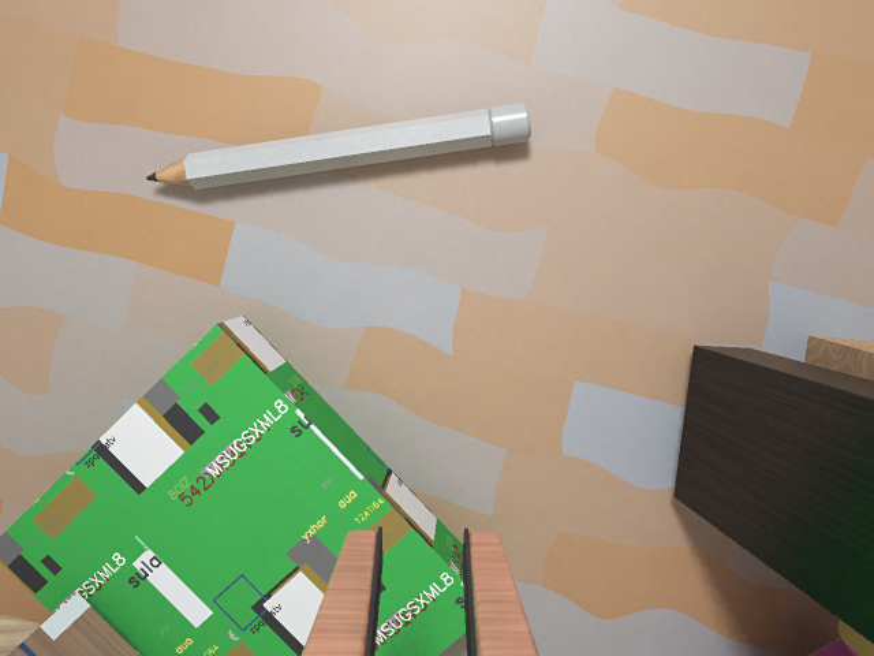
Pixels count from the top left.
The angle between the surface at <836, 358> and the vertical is 0 deg.
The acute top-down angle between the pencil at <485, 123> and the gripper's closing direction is 9 deg.
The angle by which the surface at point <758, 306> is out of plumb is 90 deg.
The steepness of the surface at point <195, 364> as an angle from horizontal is 0 deg.
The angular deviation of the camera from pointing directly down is 8 deg.
